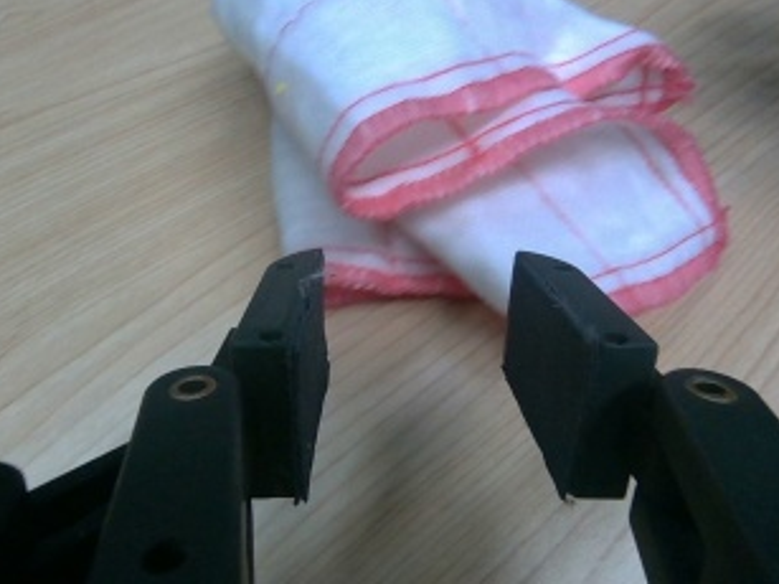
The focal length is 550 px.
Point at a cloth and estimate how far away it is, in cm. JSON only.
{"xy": [478, 143], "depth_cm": 12.7}
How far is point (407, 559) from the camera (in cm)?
11.7
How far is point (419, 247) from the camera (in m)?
0.144
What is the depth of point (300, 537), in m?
0.120
